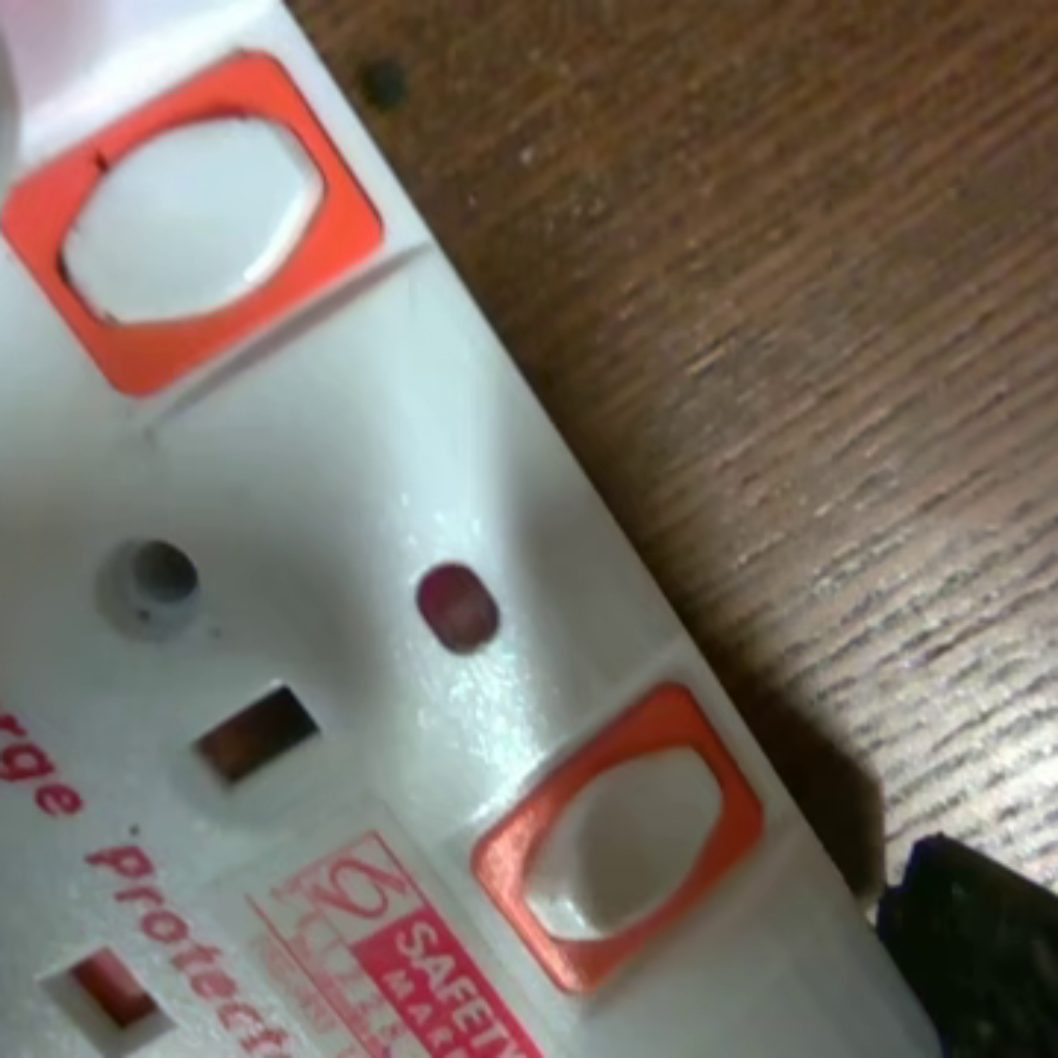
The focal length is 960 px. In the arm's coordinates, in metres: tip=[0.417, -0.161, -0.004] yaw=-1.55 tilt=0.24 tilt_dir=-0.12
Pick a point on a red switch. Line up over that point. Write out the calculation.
Red switch: at (601, 833)
Spot straight below the gripper: (445, 876)
Error right in the image ~ 0.010 m
Error up in the image ~ 0.016 m
Image right, in the arm's axes = (cos(yaw), sin(yaw)) = (cos(-1.55), sin(-1.55)) = (0.021, -1.000)
Image up, in the arm's axes = (-sin(yaw), cos(yaw)) = (1.000, 0.021)
Move = error right * image right + error up * image up = 0.010 * (0.021, -1.000) + 0.016 * (1.000, 0.021) = (0.016, -0.010) m
Goal = tip + move = (0.417, -0.161) + (0.016, -0.010) = (0.433, -0.171) m
Distance to move = sqrt(0.016**2 + (-0.010)**2) = 0.019 m
Lined up before moving (within 0.02 m)? 0.019 < 0.02, so yes
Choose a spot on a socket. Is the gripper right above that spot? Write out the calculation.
Socket: at (251, 648)
Spot straight below the gripper: (445, 876)
Error right in the image ~ -0.015 m
Error up in the image ~ 0.031 m
Image right, in the arm's axes = (cos(yaw), sin(yaw)) = (cos(-1.55), sin(-1.55)) = (0.021, -1.000)
Image up, in the arm's axes = (-sin(yaw), cos(yaw)) = (1.000, 0.021)
Move = error right * image right + error up * image up = -0.015 * (0.021, -1.000) + 0.031 * (1.000, 0.021) = (0.031, 0.016) m
Goal = tip + move = (0.417, -0.161) + (0.031, 0.016) = (0.448, -0.145) m
Distance to move = sqrt(0.031**2 + 0.016**2) = 0.035 m
Lined up (within 0.02 m)? 0.035 >= 0.02, so no
